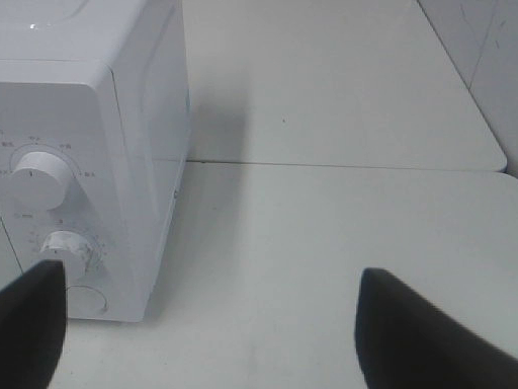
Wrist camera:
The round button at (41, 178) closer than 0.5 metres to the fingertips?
yes
